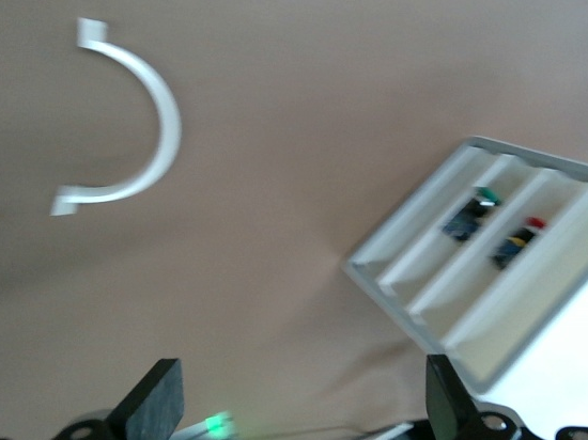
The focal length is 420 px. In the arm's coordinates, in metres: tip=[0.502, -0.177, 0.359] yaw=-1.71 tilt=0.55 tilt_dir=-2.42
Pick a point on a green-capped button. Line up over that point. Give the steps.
Green-capped button: at (475, 211)
Going straight down, the gripper lands at: (186, 145)
Error right in the image ~ 0.329 m
Error up in the image ~ -0.107 m
Image right, in the arm's axes = (cos(yaw), sin(yaw)) = (cos(-1.71), sin(-1.71)) = (-0.139, -0.990)
Image up, in the arm's axes = (-sin(yaw), cos(yaw)) = (0.990, -0.139)
Move = error right * image right + error up * image up = 0.329 * (-0.139, -0.990) + (-0.107) * (0.990, -0.139) = (-0.152, -0.311) m
Goal = tip + move = (0.502, -0.177) + (-0.152, -0.311) = (0.350, -0.488) m
Distance to move = sqrt((-0.152)**2 + (-0.311)**2) = 0.346 m
Already lined up (within 0.02 m)? 0.346 >= 0.02, so no
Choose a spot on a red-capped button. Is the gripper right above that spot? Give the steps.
Red-capped button: at (520, 238)
Going straight down, the gripper lands at: (186, 145)
Error right in the image ~ 0.353 m
Error up in the image ~ -0.126 m
Image right, in the arm's axes = (cos(yaw), sin(yaw)) = (cos(-1.71), sin(-1.71)) = (-0.139, -0.990)
Image up, in the arm's axes = (-sin(yaw), cos(yaw)) = (0.990, -0.139)
Move = error right * image right + error up * image up = 0.353 * (-0.139, -0.990) + (-0.126) * (0.990, -0.139) = (-0.174, -0.332) m
Goal = tip + move = (0.502, -0.177) + (-0.174, -0.332) = (0.328, -0.509) m
Distance to move = sqrt((-0.174)**2 + (-0.332)**2) = 0.375 m
Lined up (within 0.02 m)? 0.375 >= 0.02, so no
